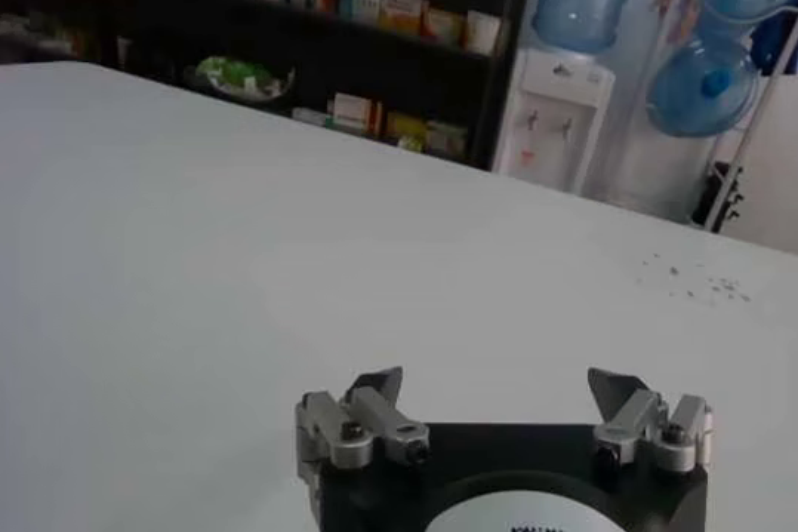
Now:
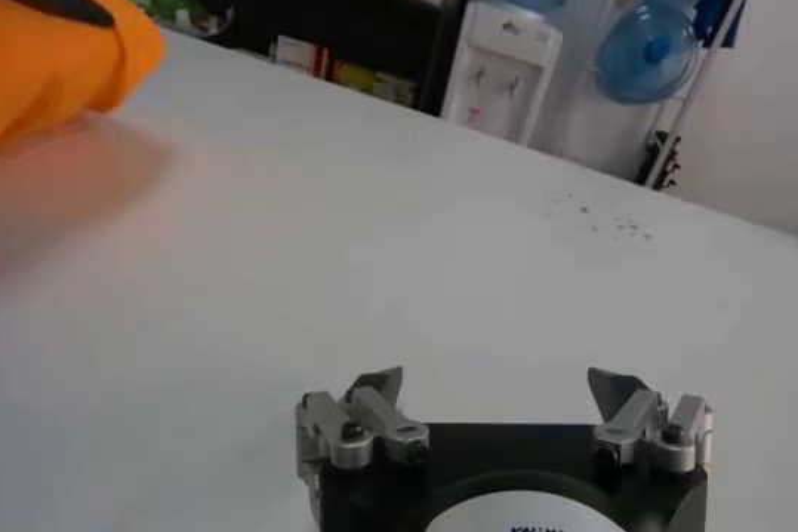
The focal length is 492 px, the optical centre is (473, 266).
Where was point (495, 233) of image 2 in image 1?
[587, 307]
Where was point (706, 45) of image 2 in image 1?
[767, 73]
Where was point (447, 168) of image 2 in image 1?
[527, 233]
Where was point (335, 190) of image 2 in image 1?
[422, 269]
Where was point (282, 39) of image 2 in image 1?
[338, 96]
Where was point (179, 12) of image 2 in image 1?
[247, 79]
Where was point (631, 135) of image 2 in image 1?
[690, 168]
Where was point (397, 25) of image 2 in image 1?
[447, 76]
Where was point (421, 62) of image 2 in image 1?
[471, 109]
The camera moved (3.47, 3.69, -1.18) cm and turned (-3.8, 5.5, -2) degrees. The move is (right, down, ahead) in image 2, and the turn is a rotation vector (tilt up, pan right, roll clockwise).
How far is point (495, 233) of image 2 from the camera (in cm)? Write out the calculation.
Same point in image 1: (587, 307)
Lens distortion: small
With the camera's turn undone = (587, 307) rotated by (3.8, -5.5, 2) degrees = (537, 277)
Parallax in y = 277 − 233 = 44 px
Pixels from centre = 277 − 266 = 11 px
Depth = (focal length × move down − pixels from centre × move ahead) ÷ parallax = (492 × 3.69 − 11 × (-1.18)) ÷ 44 = (1815.48 − (-12.98)) ÷ 44 = 1828.46 ÷ 44 = 41.6 cm
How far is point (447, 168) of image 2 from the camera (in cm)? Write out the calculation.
Same point in image 1: (527, 233)
Lens distortion: small
With the camera's turn undone = (527, 233) rotated by (3.8, -5.5, 2) degrees = (481, 201)
Parallax in x = 481 − 447 = 34 px
Pixels from centre = 481 − 473 = 8 px
Depth = (focal length × move right − pixels from centre × move ahead) ÷ parallax = (492 × 3.47 − 8 × (-1.18)) ÷ 34 = (1707.24 − (-9.44)) ÷ 34 = 1716.68 ÷ 34 = 50.5 cm
